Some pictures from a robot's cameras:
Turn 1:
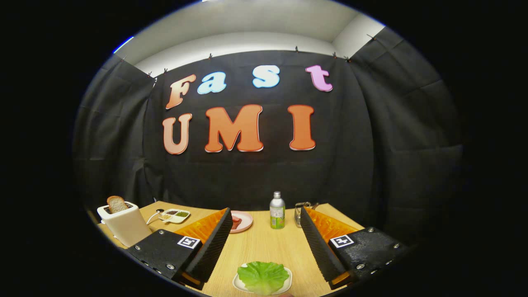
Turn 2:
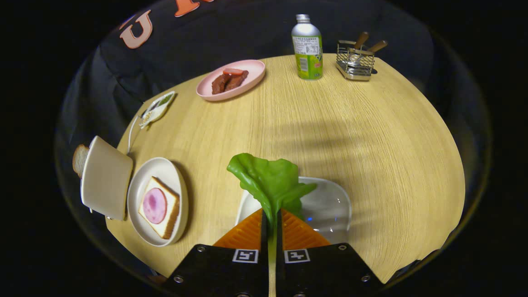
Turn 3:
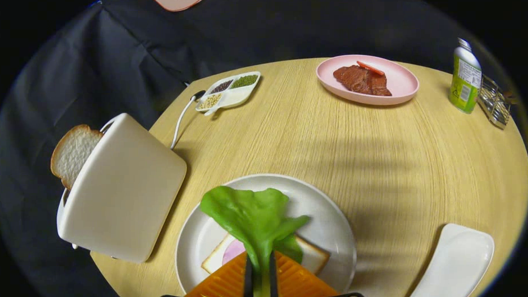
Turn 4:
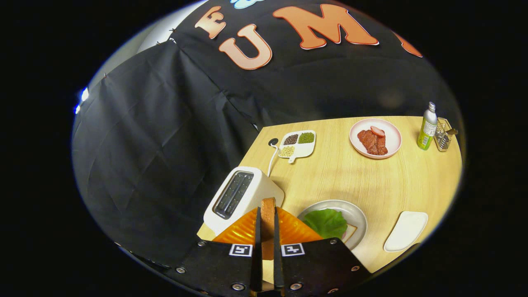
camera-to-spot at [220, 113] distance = 90 centimetres
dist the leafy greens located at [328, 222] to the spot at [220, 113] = 96 centimetres
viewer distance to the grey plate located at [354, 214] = 25 centimetres
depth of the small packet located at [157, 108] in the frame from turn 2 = 42 centimetres
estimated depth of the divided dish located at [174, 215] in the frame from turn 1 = 49 centimetres
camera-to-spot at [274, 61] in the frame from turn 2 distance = 40 centimetres
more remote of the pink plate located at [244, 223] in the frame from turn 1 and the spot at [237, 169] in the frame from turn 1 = the spot at [237, 169] in the frame from turn 1
